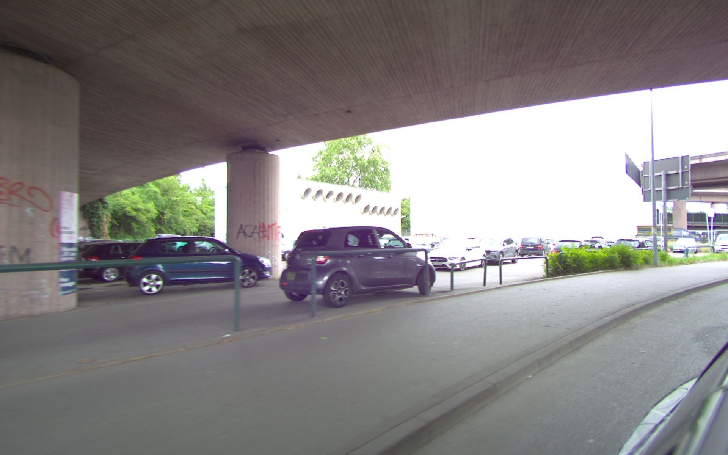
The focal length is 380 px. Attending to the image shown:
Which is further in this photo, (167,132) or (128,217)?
(128,217)

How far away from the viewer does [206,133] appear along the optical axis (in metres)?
12.7

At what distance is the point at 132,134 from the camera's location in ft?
41.1

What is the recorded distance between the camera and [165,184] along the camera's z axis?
49.1 meters

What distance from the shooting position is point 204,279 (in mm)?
10254

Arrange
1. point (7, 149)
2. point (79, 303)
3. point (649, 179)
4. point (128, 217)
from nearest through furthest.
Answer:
point (7, 149)
point (79, 303)
point (649, 179)
point (128, 217)

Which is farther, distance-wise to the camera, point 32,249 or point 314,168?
point 314,168

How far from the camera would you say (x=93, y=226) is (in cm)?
3844

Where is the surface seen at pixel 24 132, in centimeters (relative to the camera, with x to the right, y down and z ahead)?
(-613, -160, 690)

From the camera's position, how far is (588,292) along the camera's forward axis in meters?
8.38

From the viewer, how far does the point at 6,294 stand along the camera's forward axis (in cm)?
666

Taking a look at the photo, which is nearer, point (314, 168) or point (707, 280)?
point (707, 280)

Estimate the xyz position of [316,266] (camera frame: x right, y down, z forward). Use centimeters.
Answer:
(-78, 76, 692)

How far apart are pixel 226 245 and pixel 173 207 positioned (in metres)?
44.1

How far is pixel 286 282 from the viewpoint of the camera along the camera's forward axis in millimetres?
7583

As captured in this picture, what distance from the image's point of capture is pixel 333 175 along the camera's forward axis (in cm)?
5668

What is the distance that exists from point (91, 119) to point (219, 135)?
3.62 m

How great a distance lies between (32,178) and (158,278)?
391 cm

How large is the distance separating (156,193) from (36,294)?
1755 inches

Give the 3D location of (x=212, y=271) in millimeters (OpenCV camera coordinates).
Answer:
(-4077, 1290, 10452)

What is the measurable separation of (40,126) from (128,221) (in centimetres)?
4231

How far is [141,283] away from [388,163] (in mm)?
52401

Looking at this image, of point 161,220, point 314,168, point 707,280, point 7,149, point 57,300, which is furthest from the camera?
point 314,168
